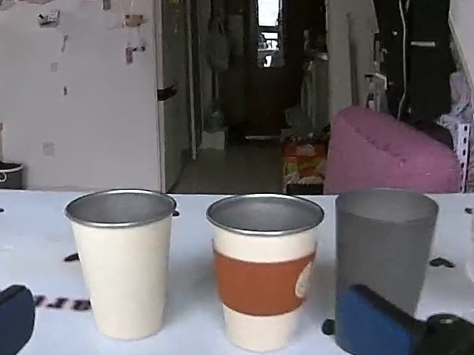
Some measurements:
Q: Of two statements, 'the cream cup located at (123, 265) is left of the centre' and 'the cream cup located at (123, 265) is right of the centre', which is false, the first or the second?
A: the second
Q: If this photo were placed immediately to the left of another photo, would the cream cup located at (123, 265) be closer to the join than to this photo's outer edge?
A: no
